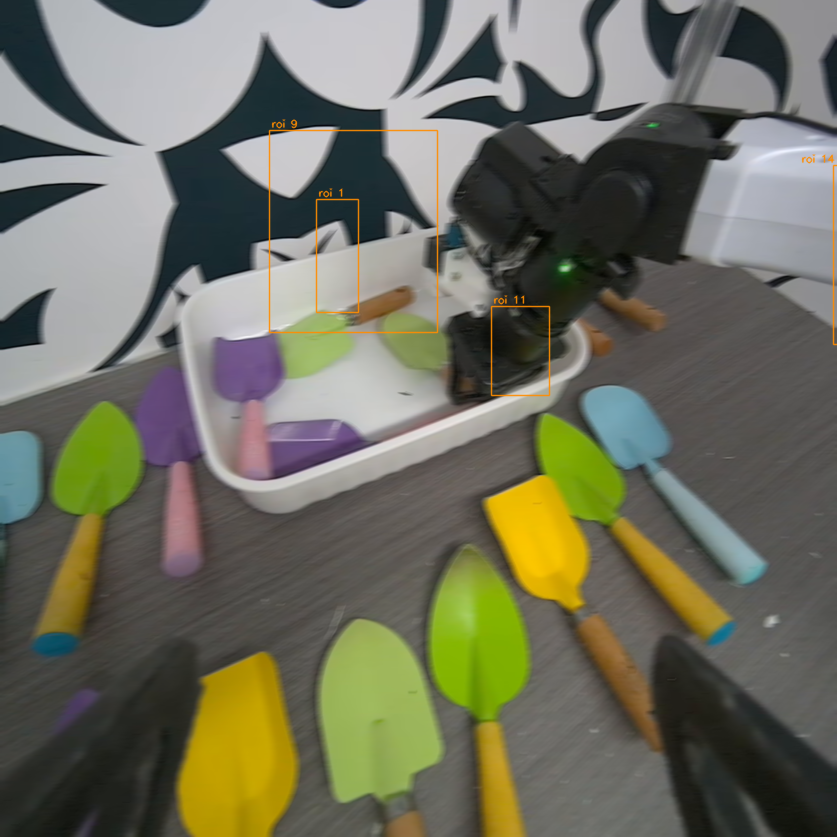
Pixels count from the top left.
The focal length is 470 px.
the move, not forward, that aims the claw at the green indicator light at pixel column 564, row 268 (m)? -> right by 0.097; up by 0.024
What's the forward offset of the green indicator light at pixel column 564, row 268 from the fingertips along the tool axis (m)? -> 0.245
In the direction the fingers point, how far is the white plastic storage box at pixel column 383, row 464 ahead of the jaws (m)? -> 0.256
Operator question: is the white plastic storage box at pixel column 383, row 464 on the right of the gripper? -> no
